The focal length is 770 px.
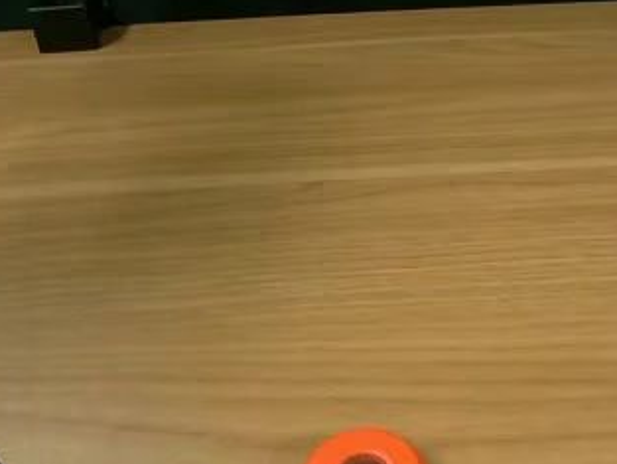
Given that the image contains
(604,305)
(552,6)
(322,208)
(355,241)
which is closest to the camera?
(604,305)

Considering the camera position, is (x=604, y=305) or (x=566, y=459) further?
(x=604, y=305)

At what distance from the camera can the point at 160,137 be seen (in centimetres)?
47.0

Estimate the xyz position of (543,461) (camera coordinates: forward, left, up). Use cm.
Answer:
(26.2, -8.2, -8.0)

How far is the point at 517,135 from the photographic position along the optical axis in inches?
17.08

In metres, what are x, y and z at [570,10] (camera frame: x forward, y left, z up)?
(0.572, -0.203, 0.171)

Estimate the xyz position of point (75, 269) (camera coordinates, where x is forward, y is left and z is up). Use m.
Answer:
(0.375, 0.110, -0.018)

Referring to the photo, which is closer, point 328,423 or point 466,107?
point 328,423

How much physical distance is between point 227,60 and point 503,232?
26.8 centimetres

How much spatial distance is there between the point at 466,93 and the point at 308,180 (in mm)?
133

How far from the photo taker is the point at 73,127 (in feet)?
1.60

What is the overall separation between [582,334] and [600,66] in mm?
256

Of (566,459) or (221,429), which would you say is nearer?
(566,459)

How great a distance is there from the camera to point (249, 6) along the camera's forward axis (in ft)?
2.37

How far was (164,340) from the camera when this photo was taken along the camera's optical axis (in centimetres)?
33.0

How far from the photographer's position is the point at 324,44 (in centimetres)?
55.8

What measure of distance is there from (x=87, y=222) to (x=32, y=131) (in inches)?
4.71

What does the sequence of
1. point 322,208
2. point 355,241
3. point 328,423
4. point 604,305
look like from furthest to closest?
point 322,208
point 355,241
point 604,305
point 328,423

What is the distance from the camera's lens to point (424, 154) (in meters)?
0.42

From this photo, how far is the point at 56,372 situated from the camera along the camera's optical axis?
1.059 feet

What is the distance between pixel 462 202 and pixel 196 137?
170 mm

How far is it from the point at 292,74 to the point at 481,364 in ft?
0.94

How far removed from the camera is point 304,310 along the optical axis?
335mm
